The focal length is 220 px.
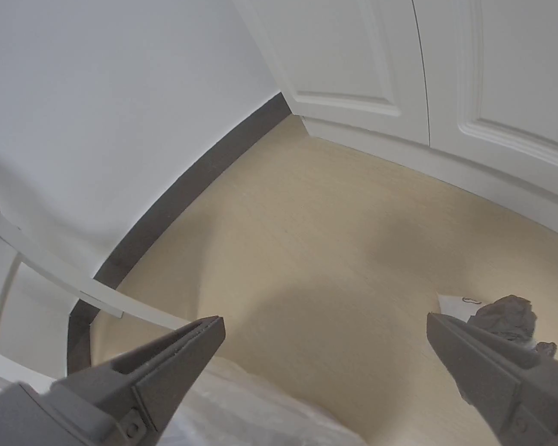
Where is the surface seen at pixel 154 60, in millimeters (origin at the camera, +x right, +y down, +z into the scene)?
(-365, -433, 495)

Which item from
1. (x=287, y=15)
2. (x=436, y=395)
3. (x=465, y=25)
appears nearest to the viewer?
(x=465, y=25)

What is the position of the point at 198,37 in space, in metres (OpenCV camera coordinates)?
(-0.259, -0.525, 0.515)

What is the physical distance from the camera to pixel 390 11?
171 millimetres

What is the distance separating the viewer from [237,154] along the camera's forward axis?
762mm

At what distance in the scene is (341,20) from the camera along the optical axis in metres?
0.232

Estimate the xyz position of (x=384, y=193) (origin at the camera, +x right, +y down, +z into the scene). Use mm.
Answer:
(202, -55, 393)

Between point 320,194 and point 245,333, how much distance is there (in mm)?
317

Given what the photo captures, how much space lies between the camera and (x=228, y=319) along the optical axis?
0.420m

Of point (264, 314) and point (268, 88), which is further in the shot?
point (268, 88)

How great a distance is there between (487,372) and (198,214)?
2.384ft

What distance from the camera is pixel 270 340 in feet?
1.165

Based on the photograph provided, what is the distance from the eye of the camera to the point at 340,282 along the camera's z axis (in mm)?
347

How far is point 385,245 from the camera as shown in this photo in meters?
0.339

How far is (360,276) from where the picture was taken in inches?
13.16

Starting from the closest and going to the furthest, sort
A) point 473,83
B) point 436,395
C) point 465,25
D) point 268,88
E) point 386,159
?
point 465,25, point 473,83, point 436,395, point 386,159, point 268,88

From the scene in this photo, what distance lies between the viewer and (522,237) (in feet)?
0.694

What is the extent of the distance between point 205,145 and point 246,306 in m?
0.522

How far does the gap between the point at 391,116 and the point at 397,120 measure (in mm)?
11

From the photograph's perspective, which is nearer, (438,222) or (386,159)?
(438,222)

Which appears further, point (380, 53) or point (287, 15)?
point (287, 15)

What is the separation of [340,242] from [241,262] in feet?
0.723

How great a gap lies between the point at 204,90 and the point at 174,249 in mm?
483
